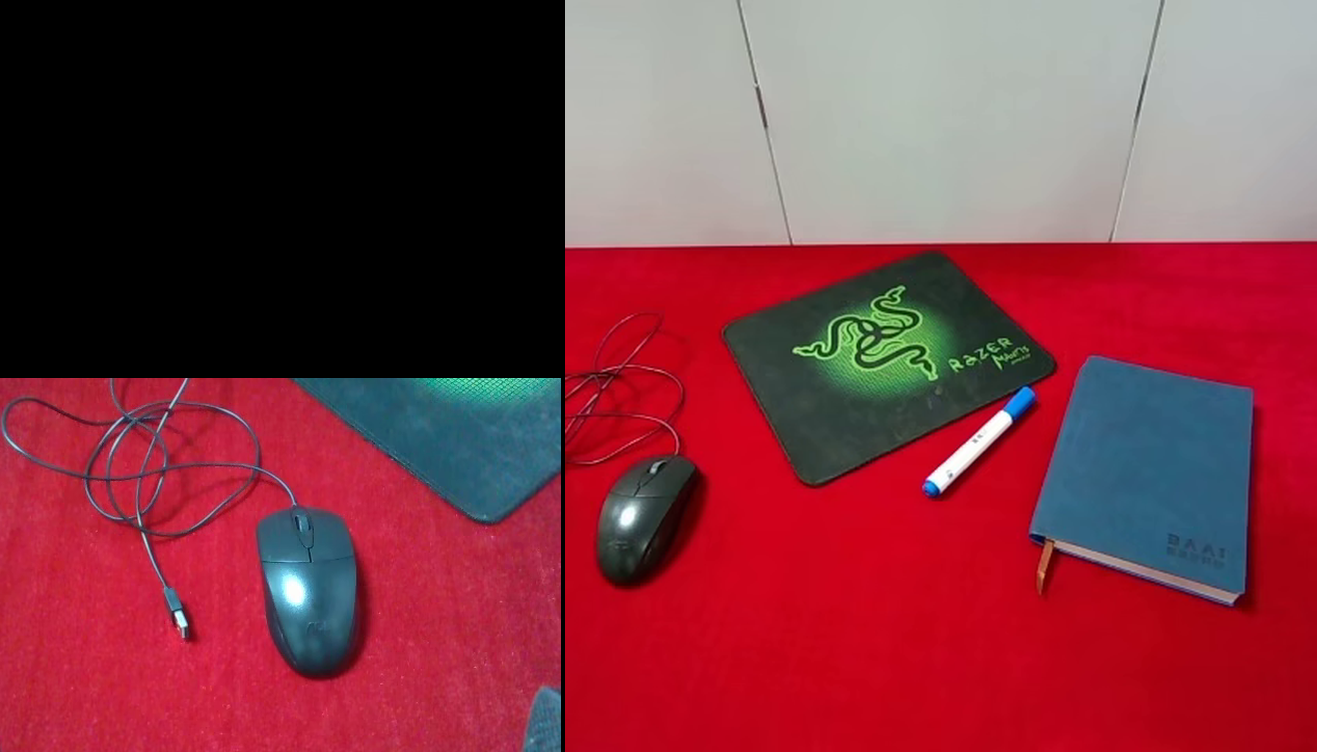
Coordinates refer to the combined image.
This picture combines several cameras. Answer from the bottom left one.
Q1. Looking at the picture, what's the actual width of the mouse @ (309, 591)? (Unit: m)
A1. ~0.062 m.

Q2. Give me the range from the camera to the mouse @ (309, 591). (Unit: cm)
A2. ~33.8 cm.

